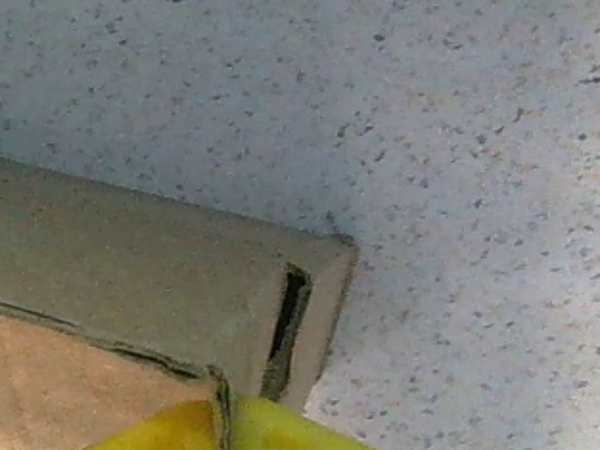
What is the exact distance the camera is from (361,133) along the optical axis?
0.272m

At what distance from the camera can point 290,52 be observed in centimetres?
27.5

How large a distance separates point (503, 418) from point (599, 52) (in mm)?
129

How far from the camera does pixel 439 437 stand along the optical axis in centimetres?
26.8

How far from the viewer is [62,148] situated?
283mm

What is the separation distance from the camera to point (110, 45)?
28.1 centimetres

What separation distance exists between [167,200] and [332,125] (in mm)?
67

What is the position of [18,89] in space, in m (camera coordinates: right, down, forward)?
(-0.112, -0.054, 0.284)

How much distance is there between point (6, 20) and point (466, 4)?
0.582 ft

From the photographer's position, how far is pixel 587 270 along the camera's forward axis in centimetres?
26.5

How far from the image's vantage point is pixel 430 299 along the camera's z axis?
0.269 meters

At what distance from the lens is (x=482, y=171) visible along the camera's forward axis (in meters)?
0.268

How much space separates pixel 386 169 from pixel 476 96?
0.040m

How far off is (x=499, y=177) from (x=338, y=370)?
0.088 meters

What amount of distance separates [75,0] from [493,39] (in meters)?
0.158

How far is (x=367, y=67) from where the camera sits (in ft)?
0.893

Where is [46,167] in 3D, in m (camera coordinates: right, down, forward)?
(-0.098, -0.022, 0.282)

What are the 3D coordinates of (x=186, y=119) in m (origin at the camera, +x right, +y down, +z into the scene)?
(-0.043, -0.040, 0.278)
